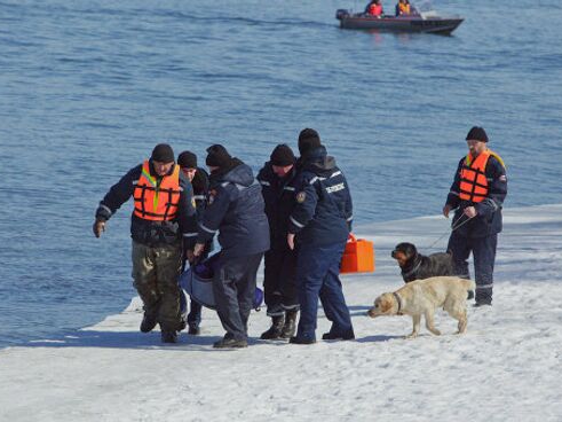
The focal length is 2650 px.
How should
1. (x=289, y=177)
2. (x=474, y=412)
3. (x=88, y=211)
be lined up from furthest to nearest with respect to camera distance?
(x=88, y=211) → (x=289, y=177) → (x=474, y=412)

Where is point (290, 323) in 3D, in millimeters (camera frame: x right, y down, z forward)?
(66, 817, 19234)

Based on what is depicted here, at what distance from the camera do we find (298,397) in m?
15.9

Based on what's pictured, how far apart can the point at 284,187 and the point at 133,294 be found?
12894mm

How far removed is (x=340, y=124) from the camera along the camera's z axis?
220ft

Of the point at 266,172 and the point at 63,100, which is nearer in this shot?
the point at 266,172

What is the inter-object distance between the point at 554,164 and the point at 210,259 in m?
41.7

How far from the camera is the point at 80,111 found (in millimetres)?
68392

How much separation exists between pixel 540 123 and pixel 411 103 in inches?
262

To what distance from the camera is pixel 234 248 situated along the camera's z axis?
17814 mm

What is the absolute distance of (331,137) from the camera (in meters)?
62.7

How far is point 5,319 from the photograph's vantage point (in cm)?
2845

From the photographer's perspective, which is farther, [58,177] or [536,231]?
[58,177]

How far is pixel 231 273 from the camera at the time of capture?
1797 cm

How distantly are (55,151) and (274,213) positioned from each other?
37.6 meters

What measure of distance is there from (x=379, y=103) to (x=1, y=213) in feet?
115

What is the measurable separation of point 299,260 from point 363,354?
2.78 feet

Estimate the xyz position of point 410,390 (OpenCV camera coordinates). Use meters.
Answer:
(0.78, 1.07, 15.90)

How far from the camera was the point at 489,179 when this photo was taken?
19948 mm

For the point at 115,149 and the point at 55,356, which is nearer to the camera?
the point at 55,356

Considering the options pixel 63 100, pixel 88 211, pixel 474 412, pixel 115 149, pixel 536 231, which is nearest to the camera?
pixel 474 412

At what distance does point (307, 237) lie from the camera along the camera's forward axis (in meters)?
17.9

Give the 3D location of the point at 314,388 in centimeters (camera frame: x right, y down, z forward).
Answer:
(20, 108, 1622)
